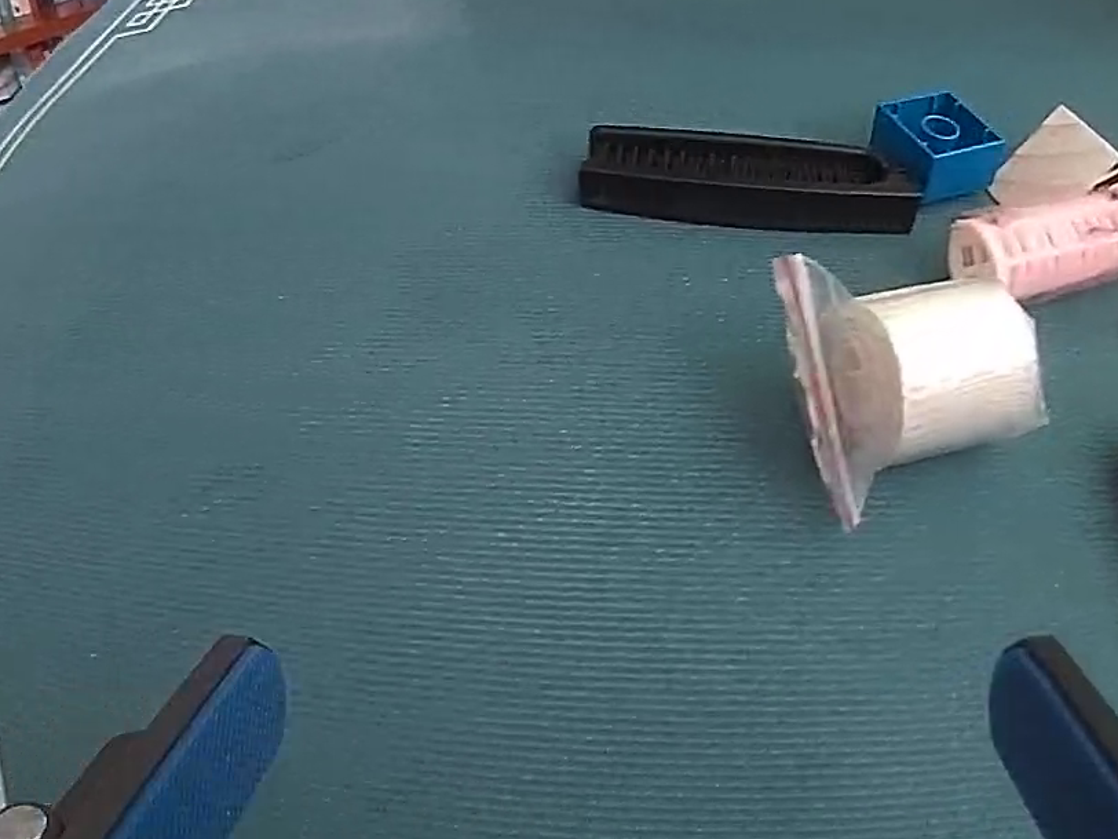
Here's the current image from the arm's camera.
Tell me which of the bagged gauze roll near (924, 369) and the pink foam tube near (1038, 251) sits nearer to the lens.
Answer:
It's the bagged gauze roll.
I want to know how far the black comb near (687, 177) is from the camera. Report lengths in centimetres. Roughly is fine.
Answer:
The depth is 24 centimetres.
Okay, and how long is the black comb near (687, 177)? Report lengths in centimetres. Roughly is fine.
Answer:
That's around 10 centimetres.
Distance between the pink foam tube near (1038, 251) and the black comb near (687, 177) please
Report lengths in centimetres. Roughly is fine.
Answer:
That's roughly 10 centimetres.
